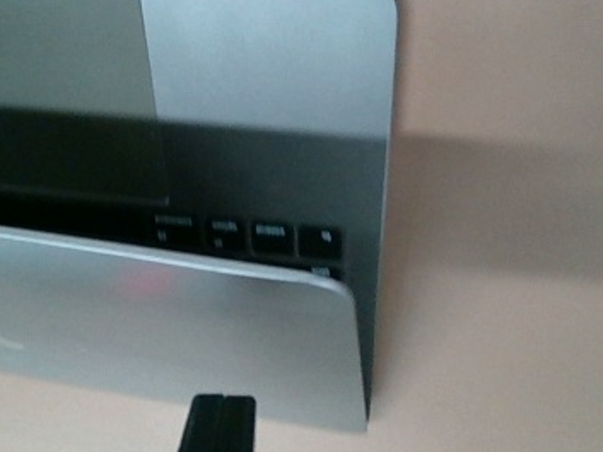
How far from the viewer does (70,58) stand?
0.753 feet

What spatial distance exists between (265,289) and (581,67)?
122 mm

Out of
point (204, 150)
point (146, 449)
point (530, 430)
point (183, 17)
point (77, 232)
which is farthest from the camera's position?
point (146, 449)

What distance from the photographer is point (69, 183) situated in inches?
10.32

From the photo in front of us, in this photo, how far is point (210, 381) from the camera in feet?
0.996

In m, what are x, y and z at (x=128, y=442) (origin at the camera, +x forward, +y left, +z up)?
(0.372, 0.097, -0.122)

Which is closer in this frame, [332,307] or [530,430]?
[332,307]

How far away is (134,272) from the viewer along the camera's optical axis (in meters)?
0.224

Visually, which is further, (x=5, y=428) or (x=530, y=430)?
(x=5, y=428)

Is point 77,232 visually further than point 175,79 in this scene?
Yes

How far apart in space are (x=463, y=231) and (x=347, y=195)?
0.153 feet

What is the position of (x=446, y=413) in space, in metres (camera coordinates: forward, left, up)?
(0.309, -0.066, -0.086)

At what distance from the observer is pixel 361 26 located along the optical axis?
0.673ft

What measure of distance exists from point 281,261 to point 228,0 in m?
0.105

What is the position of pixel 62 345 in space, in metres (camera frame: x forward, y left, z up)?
(0.299, 0.110, -0.054)

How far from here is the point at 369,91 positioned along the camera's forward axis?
21.7cm

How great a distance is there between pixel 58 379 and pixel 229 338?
0.455 feet

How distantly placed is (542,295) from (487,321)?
0.080 feet

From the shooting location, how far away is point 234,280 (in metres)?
0.218

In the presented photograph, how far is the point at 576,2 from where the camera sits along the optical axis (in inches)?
7.76

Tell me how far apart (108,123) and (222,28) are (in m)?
0.061

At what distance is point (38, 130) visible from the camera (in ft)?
0.822

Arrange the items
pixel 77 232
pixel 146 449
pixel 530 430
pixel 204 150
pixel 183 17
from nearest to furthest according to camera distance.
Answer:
pixel 183 17 → pixel 204 150 → pixel 77 232 → pixel 530 430 → pixel 146 449
